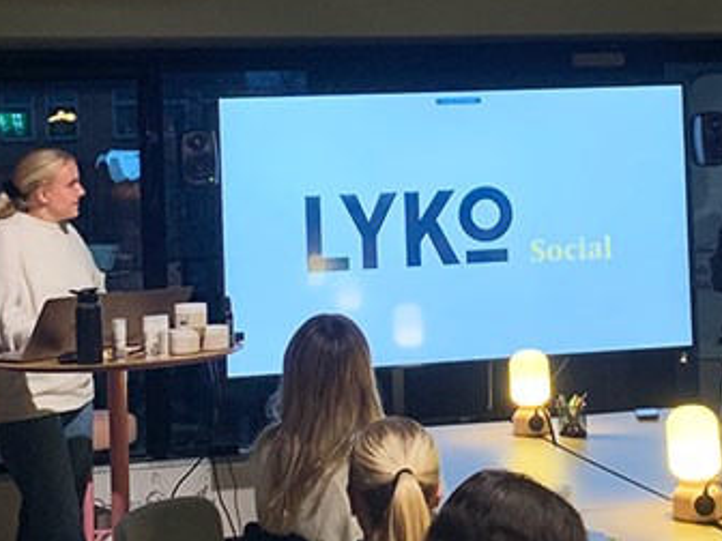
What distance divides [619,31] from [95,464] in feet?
8.75

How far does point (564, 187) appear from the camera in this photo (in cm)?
666

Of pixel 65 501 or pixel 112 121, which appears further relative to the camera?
pixel 112 121

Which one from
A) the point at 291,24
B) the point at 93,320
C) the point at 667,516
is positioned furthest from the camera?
the point at 291,24

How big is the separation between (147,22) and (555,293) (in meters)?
1.92

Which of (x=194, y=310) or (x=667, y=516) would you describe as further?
(x=194, y=310)

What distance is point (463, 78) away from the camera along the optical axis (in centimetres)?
678

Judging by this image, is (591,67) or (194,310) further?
(591,67)

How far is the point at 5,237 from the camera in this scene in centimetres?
503

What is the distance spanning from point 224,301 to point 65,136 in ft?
3.69

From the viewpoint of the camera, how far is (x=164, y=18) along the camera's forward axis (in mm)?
6265

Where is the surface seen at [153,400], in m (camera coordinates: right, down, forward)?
(-0.80, 0.50, 6.56)

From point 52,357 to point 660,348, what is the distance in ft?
9.92

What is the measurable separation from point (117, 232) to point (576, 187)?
6.02 feet

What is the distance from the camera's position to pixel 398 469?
2898mm

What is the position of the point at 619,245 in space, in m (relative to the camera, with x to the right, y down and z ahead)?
(1.05, -0.10, 6.71)

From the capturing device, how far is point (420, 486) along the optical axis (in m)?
2.87

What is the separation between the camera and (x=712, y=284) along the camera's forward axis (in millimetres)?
6258

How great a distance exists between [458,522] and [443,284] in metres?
4.44

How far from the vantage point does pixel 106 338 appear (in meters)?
4.67

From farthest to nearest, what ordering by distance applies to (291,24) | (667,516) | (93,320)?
1. (291,24)
2. (93,320)
3. (667,516)

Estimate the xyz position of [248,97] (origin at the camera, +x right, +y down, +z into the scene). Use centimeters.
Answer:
(-43, -67, 645)

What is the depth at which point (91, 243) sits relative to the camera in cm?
663
